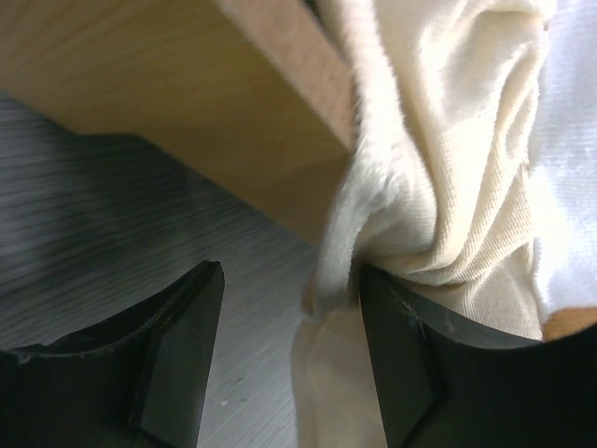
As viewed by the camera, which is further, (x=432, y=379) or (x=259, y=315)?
(x=259, y=315)

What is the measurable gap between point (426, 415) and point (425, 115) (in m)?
0.085

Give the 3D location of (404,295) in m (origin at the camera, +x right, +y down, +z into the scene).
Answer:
(0.030, 0.020, 0.105)

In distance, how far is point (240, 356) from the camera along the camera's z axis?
0.205m

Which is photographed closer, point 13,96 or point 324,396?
point 13,96

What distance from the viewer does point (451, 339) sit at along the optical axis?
69 millimetres

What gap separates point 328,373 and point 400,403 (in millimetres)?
66

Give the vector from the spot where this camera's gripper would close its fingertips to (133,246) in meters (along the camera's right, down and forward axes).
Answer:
(-0.065, -0.010, 0.001)

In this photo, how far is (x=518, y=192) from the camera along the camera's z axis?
5.77 inches

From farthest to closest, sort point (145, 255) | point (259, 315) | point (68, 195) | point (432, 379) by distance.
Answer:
point (259, 315), point (145, 255), point (68, 195), point (432, 379)

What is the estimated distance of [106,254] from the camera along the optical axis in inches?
5.59

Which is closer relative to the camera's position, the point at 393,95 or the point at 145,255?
the point at 393,95

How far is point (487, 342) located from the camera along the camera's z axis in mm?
68

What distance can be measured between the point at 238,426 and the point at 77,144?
16.9 centimetres

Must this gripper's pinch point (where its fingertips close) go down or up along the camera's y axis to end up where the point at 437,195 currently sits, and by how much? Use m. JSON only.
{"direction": "up", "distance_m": 0.028}

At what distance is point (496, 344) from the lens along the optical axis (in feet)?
0.216

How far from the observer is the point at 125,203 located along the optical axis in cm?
14.6

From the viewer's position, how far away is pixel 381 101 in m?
0.103

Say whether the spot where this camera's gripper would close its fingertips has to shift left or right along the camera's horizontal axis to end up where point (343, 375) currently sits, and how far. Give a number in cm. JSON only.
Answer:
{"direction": "right", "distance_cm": 2.2}

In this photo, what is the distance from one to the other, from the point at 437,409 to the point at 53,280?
0.421 feet

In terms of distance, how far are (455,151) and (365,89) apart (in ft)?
0.129

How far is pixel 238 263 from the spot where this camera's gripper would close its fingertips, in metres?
0.057

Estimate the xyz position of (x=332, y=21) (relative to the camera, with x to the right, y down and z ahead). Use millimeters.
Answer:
(9, -56, 99)

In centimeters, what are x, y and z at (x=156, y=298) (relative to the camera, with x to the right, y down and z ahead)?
(-4.0, 2.0, 10.2)

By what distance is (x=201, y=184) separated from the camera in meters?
0.175

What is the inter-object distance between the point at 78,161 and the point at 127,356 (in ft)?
0.308

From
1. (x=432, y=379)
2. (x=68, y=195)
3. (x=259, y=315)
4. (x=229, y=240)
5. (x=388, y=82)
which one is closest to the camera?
(x=432, y=379)
